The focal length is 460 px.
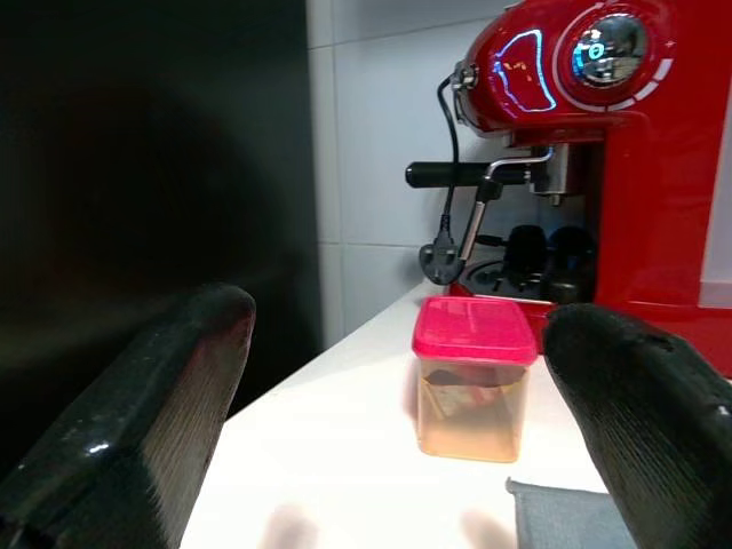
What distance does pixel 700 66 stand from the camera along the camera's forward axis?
30.0 cm

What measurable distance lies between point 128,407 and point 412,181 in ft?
1.501

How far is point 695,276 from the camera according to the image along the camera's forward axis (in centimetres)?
32.8

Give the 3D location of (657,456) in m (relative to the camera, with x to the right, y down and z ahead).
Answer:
(0.042, 0.028, 0.067)

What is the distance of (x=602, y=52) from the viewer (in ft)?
1.036

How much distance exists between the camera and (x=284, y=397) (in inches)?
12.50

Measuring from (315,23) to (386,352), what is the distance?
1.636 feet

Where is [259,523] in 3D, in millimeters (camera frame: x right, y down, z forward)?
(-47, 113, 201)

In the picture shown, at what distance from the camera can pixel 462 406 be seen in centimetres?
23.2

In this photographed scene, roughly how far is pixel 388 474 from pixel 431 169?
32.8 centimetres

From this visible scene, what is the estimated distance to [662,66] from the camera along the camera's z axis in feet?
1.008

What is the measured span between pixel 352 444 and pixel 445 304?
102mm

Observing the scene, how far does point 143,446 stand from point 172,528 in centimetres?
2.0

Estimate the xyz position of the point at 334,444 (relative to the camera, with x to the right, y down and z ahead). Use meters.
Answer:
(-0.018, 0.101, 0.261)

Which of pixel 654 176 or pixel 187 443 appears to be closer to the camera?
pixel 187 443

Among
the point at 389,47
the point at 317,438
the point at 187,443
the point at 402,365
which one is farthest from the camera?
the point at 389,47

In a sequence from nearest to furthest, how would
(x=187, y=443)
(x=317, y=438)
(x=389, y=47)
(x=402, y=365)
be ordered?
(x=187, y=443)
(x=317, y=438)
(x=402, y=365)
(x=389, y=47)

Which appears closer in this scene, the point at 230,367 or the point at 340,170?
the point at 230,367

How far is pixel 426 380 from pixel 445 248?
0.778ft

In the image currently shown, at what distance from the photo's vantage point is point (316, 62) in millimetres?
661

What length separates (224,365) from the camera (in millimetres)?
83

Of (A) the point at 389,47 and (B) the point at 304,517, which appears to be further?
(A) the point at 389,47

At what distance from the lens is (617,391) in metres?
0.075
